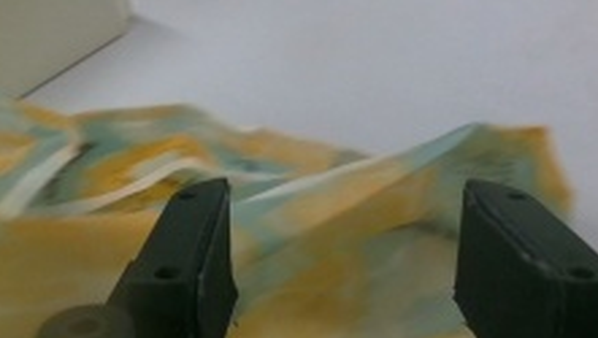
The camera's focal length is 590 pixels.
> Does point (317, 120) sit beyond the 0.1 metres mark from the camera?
yes
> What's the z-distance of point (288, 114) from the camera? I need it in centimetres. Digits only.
30.4
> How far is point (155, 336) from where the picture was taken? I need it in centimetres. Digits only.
7.1
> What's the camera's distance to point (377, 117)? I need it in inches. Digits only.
11.5
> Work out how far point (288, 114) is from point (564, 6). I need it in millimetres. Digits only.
167
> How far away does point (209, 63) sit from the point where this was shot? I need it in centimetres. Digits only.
34.9
